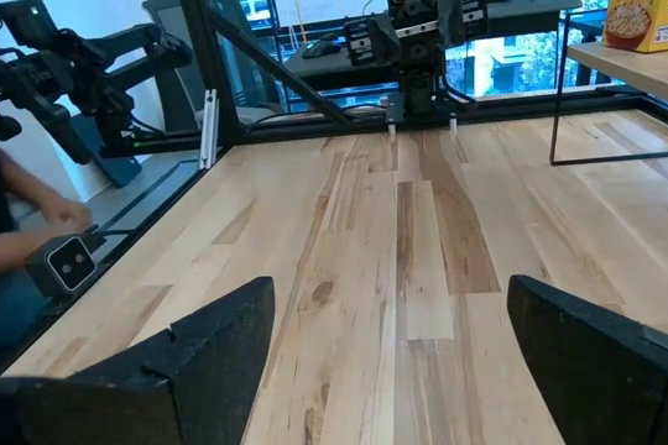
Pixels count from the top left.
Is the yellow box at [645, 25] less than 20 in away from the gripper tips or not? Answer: Yes.
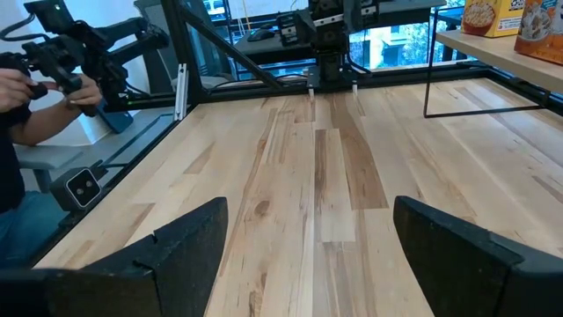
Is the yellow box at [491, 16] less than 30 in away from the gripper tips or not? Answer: Yes.
